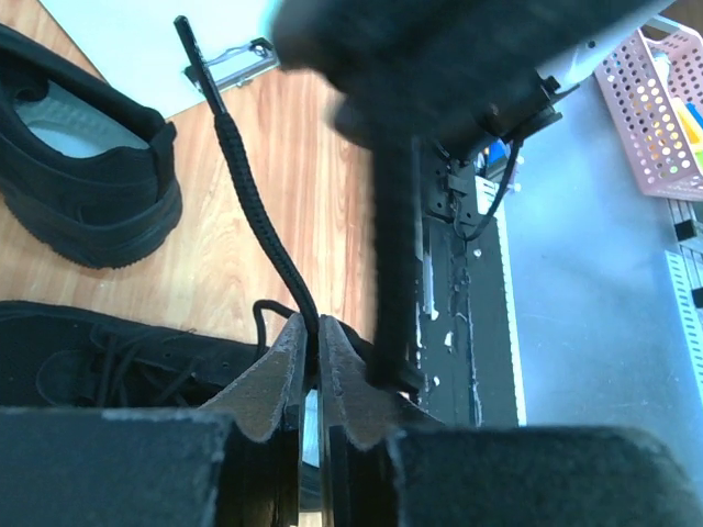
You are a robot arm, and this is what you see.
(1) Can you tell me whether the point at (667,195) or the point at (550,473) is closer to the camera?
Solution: point at (550,473)
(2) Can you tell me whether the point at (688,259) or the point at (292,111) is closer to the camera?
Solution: point at (292,111)
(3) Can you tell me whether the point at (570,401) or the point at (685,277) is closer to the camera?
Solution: point at (570,401)
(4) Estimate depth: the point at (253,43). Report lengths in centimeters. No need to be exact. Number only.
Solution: 44
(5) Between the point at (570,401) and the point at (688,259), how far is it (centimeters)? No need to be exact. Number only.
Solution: 41
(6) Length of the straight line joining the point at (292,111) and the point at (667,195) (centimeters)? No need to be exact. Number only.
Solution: 64
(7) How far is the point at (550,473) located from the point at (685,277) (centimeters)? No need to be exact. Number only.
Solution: 85
